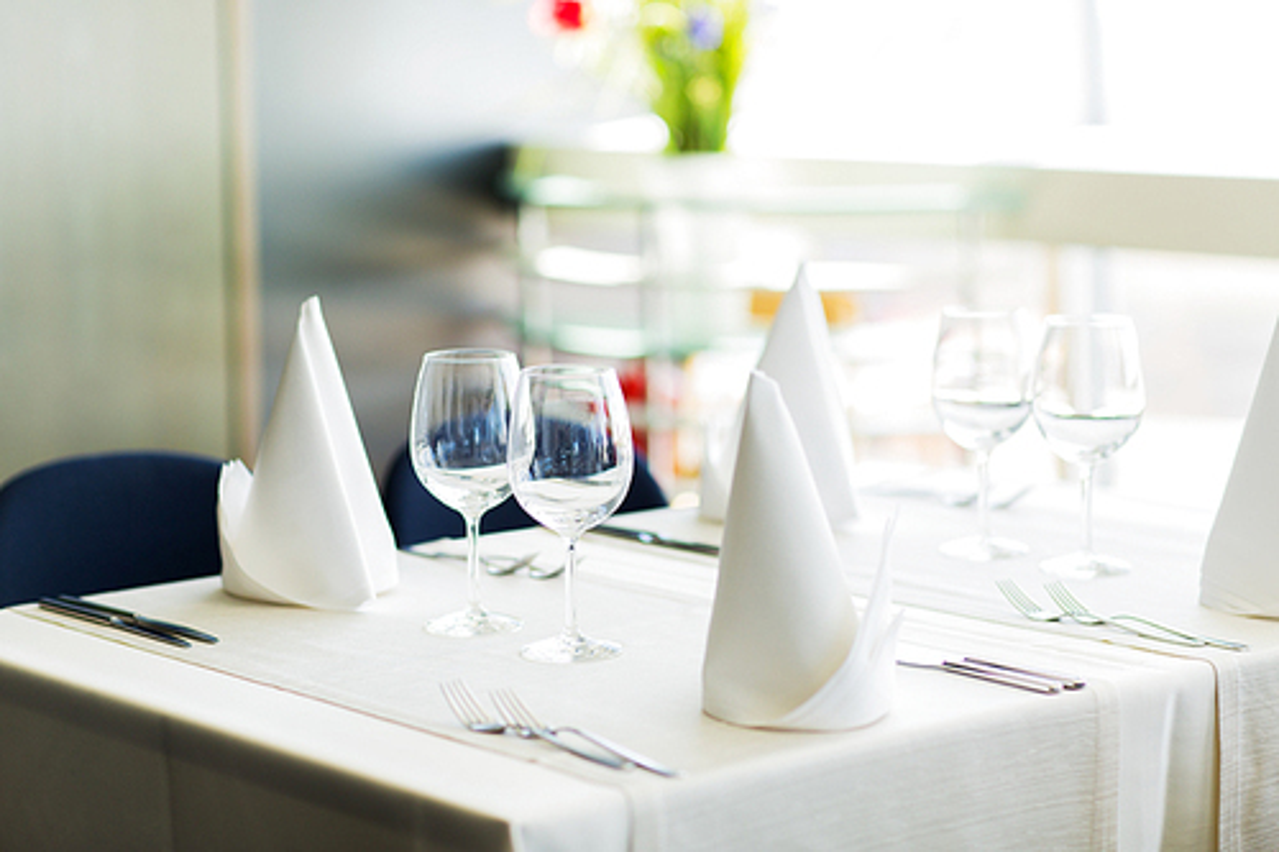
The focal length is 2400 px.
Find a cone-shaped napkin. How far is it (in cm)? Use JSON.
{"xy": [789, 597], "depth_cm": 157.7}
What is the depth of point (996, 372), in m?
2.00
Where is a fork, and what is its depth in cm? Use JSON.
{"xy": [1129, 617], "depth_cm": 178.3}
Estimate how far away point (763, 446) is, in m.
1.61
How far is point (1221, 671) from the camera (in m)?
1.69
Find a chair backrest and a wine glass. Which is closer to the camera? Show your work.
Chair backrest: at (505, 515), depth: about 252.4 cm
Wine glass: at (569, 474), depth: about 164.9 cm
Comparison: 164.9 < 252.4
Answer: wine glass
